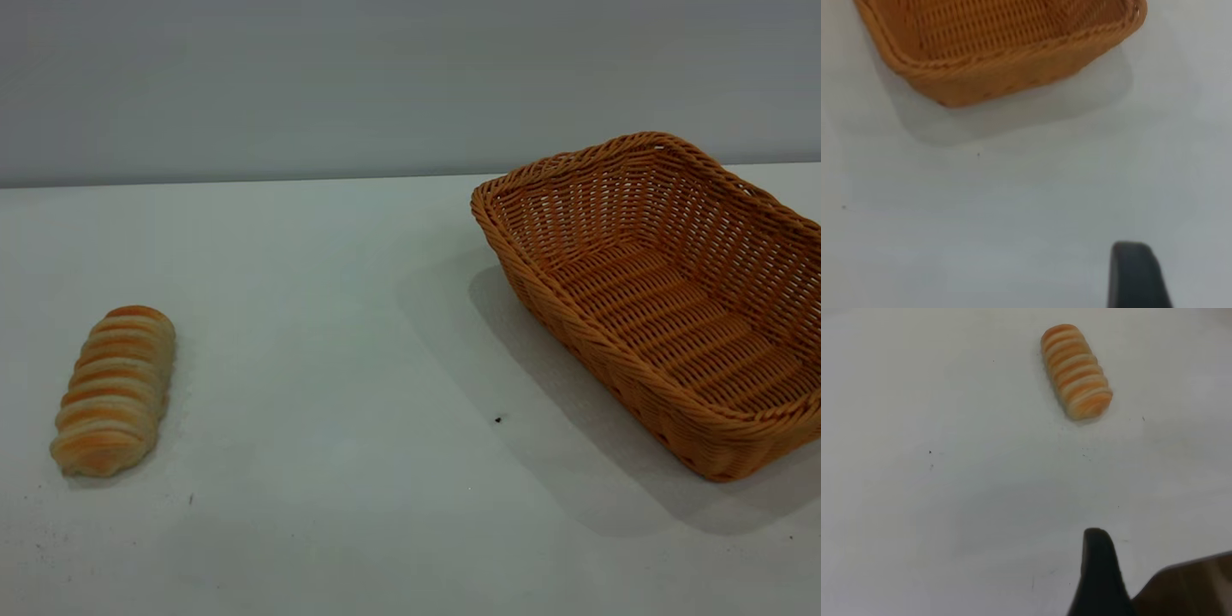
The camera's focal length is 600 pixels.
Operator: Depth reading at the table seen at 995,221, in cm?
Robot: 44.8 cm
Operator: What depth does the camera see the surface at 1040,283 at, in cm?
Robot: 42.9 cm
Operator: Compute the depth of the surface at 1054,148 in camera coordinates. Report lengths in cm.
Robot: 48.1 cm
